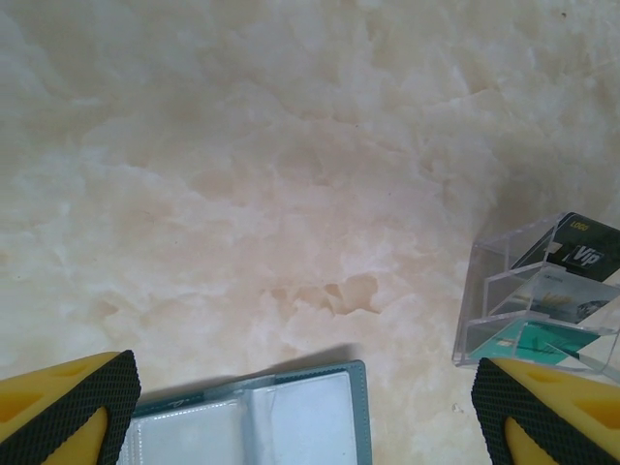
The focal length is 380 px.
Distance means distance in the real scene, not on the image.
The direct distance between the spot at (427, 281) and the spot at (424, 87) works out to 14.2 centimeters.
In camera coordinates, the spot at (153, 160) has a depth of 20.8 centimeters.
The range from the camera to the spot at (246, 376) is 22.7 centimeters.
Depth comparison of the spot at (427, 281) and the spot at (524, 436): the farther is the spot at (427, 281).
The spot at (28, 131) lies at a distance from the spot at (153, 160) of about 5.9 centimeters.
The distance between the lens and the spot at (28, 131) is 18.7 centimeters.
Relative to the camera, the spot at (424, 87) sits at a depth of 27.8 centimeters.
